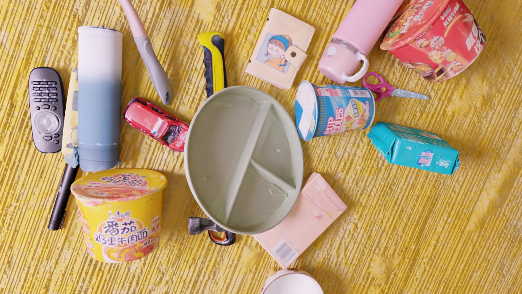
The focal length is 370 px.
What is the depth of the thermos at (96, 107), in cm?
58.4
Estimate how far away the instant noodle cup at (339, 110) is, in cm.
61.8
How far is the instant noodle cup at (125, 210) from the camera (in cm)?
58.1
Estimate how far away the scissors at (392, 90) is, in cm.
66.3
